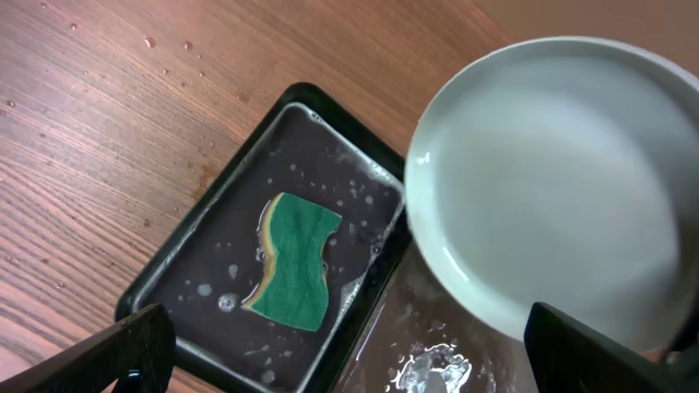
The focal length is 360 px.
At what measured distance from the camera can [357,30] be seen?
42.8cm

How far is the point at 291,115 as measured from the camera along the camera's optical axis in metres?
0.373

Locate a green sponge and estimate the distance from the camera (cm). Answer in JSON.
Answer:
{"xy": [295, 260], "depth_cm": 35.3}

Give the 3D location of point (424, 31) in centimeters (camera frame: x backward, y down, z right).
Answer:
(-47.2, -22.3, 9.9)

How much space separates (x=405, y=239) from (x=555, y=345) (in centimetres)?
32.0

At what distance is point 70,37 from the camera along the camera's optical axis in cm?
30.5

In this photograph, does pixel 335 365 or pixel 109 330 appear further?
pixel 335 365

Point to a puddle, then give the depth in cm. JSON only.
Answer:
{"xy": [430, 366], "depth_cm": 39.8}

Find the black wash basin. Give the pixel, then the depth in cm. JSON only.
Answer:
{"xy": [175, 272], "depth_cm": 30.9}

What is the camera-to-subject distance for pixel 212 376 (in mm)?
308

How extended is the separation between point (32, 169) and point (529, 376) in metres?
0.574

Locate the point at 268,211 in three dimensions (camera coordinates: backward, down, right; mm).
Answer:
(-349, 13, -81)

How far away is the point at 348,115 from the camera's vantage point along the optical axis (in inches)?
15.60

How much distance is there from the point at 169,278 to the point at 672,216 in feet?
1.174

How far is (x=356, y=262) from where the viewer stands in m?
0.379

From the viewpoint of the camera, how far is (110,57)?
1.036ft

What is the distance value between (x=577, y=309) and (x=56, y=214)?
0.391 m

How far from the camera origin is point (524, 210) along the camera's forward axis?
23.8 cm

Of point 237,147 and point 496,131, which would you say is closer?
point 496,131

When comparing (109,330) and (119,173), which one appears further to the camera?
(119,173)
